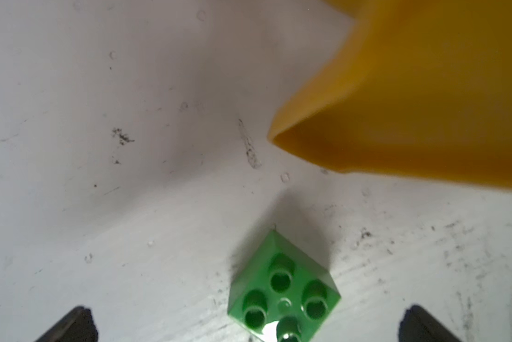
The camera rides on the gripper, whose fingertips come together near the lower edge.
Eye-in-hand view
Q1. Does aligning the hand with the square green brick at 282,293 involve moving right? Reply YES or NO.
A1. YES

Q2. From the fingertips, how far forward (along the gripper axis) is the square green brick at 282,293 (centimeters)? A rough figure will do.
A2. 2

